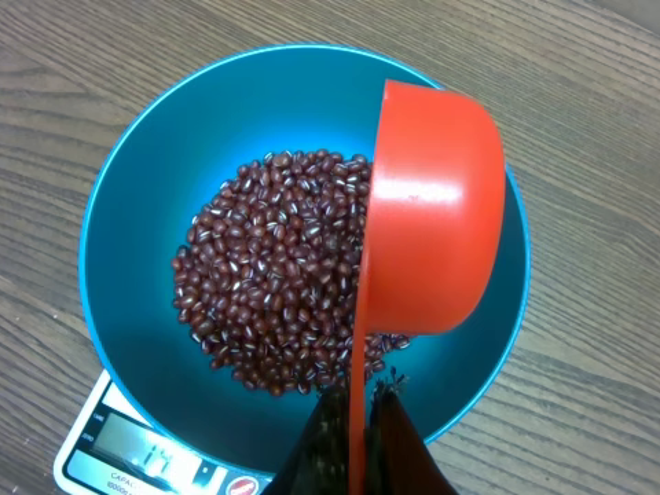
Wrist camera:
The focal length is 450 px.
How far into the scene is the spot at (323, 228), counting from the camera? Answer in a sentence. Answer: The depth of the spot at (323, 228) is 215 mm.
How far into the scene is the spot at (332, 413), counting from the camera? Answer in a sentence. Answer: The depth of the spot at (332, 413) is 77 mm.
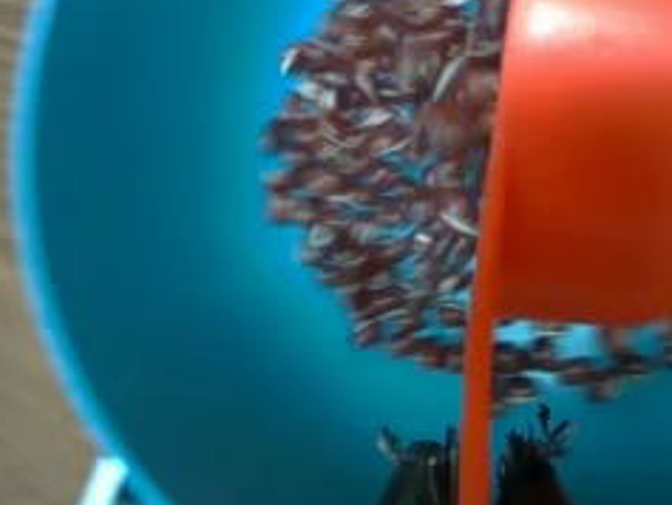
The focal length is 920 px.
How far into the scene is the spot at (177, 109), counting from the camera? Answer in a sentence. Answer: The depth of the spot at (177, 109) is 194 mm.
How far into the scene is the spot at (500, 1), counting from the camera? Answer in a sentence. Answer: The depth of the spot at (500, 1) is 191 mm.
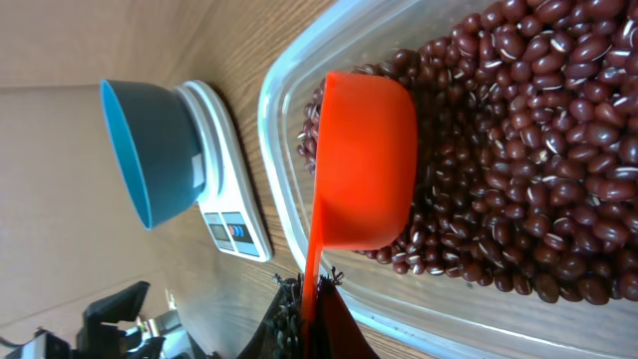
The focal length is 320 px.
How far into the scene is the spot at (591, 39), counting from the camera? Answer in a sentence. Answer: The depth of the spot at (591, 39) is 83 mm.
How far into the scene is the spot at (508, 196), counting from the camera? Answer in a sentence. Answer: The depth of the spot at (508, 196) is 108 mm.
